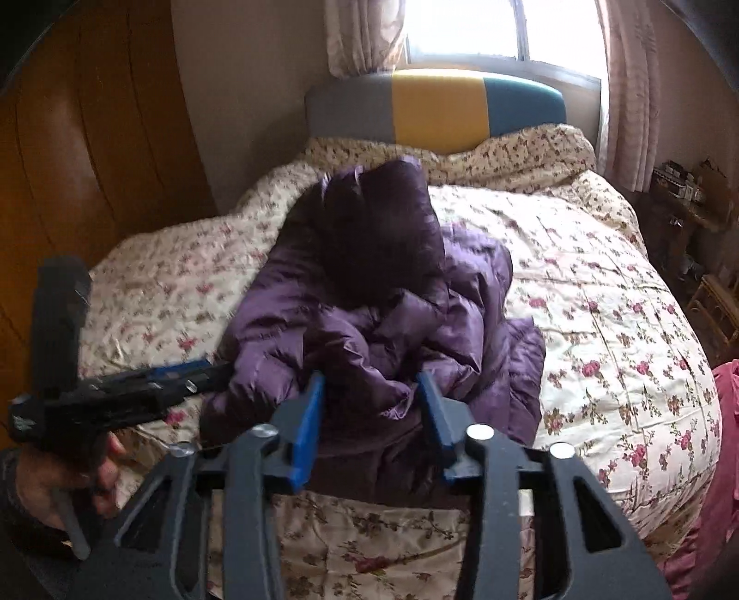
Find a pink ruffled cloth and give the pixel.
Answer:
(723,463)

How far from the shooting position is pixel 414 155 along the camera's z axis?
3.000 ft

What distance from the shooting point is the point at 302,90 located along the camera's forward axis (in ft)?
3.604

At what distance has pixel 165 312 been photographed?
0.392 m

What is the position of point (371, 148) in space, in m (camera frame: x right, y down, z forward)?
(0.002, -0.608, 0.956)

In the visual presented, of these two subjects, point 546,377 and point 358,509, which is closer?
point 358,509

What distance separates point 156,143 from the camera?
1048mm

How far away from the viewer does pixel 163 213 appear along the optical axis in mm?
1242

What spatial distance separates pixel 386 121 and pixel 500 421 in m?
1.096

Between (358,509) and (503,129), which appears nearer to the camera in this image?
(358,509)

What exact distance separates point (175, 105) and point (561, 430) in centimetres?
210.7

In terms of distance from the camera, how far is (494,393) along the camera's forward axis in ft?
0.584

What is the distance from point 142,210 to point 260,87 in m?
0.908

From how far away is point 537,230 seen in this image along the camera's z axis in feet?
1.496

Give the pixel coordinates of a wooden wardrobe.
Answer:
(83, 152)

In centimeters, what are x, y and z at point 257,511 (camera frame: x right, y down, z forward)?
(-2.5, 4.4, 4.7)

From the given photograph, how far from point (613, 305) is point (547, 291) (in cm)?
11.4

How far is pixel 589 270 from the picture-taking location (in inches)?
14.37

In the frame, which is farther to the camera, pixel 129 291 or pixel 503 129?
pixel 503 129
